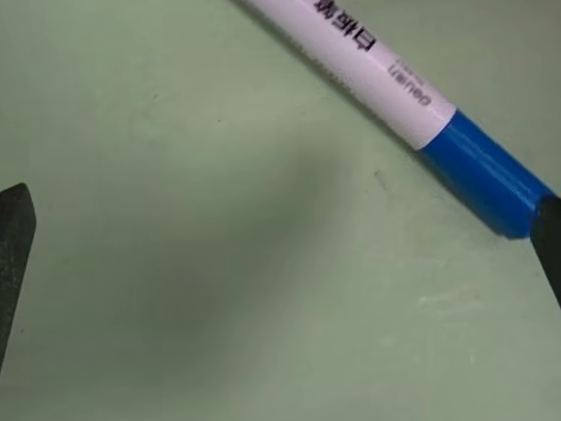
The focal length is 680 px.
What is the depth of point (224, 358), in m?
0.19
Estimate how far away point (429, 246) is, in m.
0.19
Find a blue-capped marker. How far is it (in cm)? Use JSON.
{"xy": [491, 179], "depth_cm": 18.0}
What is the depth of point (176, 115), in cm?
18.9
